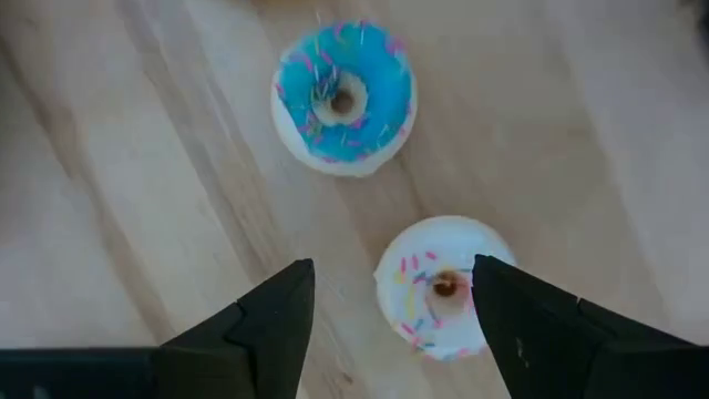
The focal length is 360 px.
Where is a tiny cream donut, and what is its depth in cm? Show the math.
Pixel: (427, 264)
Opposite edges: (415, 349), (462, 217)
Size in the image = √((462 − 415)² + (349 − 217)²) = 140 px
True size ≈ 5.0 cm
Depth = focal length × true size ÷ size in the image = 360 × 5.0 ÷ 140 = 12.9 cm
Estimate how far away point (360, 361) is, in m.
0.146
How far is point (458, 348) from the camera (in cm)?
12.6
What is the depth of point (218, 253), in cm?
14.3
